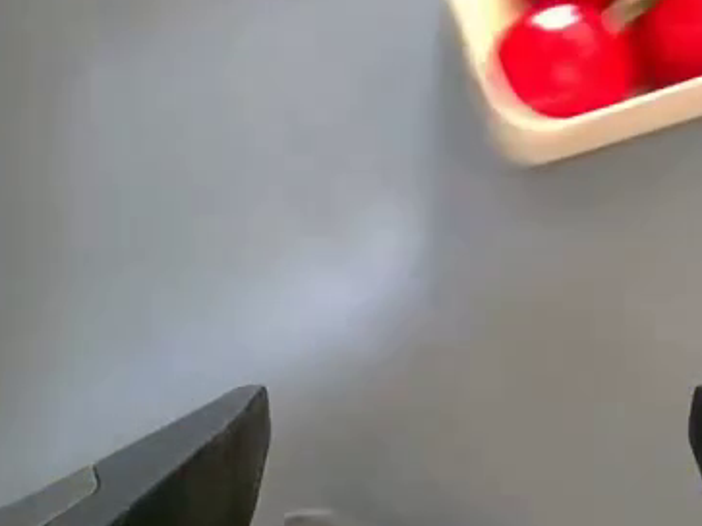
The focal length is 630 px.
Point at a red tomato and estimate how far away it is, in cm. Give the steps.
Location: (565, 58)
Opposite edges: (508, 75), (625, 41)
Size in the image = √((625 − 508)² + (75 − 41)²) = 122 px
Actual size ≈ 5.6 cm
Distance from the camera = focal length × actual size ÷ size in the image = 630 × 5.6 ÷ 122 = 28.9 cm
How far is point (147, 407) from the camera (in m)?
0.333
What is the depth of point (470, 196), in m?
0.341
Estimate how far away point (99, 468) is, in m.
0.074
